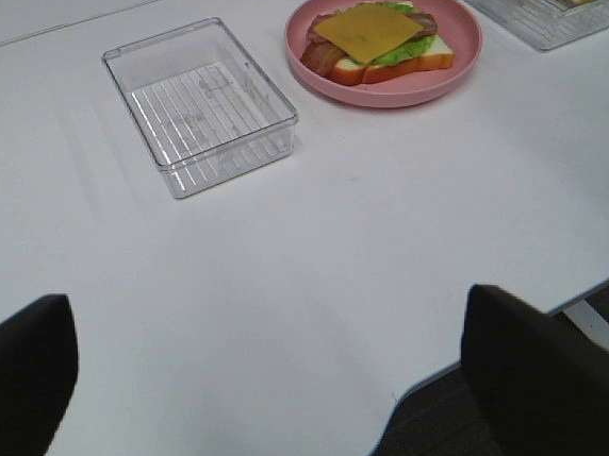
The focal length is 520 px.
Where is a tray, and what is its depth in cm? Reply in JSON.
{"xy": [212, 118], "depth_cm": 53.9}
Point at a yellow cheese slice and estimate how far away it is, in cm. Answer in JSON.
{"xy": [368, 30], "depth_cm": 56.5}
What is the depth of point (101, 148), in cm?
51.9
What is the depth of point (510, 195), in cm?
45.4
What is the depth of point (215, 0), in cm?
68.7
